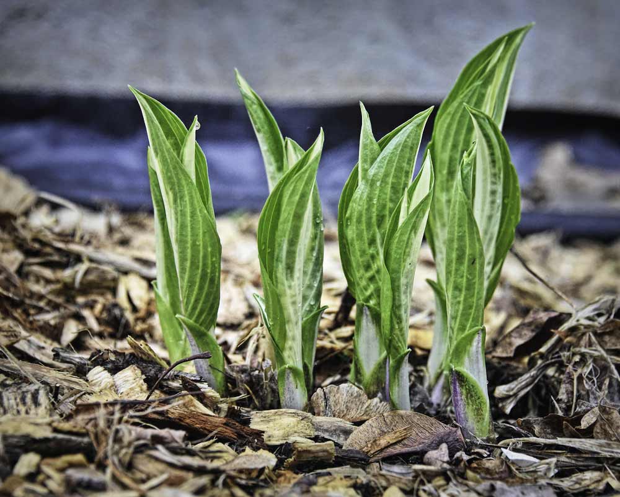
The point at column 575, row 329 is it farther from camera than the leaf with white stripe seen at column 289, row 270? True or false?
True
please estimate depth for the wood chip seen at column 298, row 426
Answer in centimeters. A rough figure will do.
It's roughly 31 cm from the lens.
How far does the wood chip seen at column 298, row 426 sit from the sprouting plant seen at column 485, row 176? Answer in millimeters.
I'd say 114 mm.
